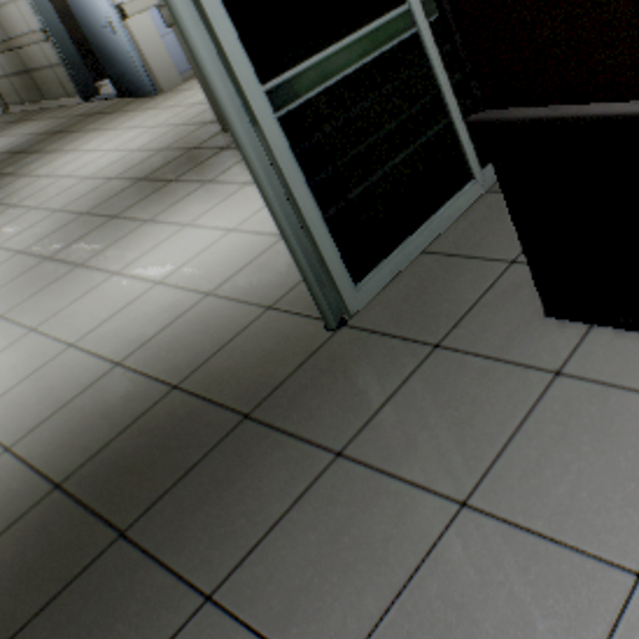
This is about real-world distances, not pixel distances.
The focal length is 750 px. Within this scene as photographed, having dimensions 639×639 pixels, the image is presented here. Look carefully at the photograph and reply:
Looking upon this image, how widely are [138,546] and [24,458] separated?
954 mm

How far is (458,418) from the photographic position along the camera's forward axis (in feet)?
7.55

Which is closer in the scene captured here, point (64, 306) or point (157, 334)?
point (157, 334)

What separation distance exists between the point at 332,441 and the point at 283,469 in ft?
0.54

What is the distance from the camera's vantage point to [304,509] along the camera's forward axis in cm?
231

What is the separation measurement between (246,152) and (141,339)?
53.2 inches

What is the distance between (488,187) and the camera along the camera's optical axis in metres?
3.45

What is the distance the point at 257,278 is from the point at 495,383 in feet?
5.41

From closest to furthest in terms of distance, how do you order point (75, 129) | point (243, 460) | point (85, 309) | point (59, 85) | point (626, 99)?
point (626, 99)
point (243, 460)
point (85, 309)
point (75, 129)
point (59, 85)

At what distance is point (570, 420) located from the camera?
208 cm

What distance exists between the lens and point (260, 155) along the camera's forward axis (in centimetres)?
268

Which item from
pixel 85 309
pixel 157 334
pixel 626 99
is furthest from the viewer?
pixel 85 309

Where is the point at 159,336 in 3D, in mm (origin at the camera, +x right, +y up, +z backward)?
(-685, -40, -3638)

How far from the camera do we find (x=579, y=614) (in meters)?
1.66

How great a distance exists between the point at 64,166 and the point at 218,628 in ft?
21.1

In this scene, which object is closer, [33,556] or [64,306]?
[33,556]

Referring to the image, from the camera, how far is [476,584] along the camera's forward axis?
1845 millimetres

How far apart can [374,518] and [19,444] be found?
1.78 m

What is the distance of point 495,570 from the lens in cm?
185

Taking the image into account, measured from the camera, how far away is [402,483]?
2204mm

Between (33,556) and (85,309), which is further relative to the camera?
(85,309)

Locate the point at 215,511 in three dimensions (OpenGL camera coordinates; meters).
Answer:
(-0.28, -0.54, -2.48)

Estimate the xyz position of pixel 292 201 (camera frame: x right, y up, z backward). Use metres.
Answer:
(-0.09, 0.45, -2.81)
